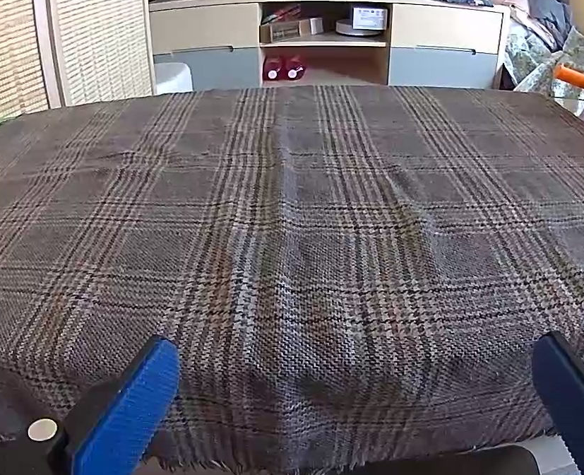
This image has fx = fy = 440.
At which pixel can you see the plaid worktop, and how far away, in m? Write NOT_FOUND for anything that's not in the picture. [287, 219], 0.363 m
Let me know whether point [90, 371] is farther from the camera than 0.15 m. yes
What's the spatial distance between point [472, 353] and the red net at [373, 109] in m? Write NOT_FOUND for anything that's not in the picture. NOT_FOUND
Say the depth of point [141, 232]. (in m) about 0.358 m
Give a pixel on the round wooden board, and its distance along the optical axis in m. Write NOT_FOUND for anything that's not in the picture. NOT_FOUND
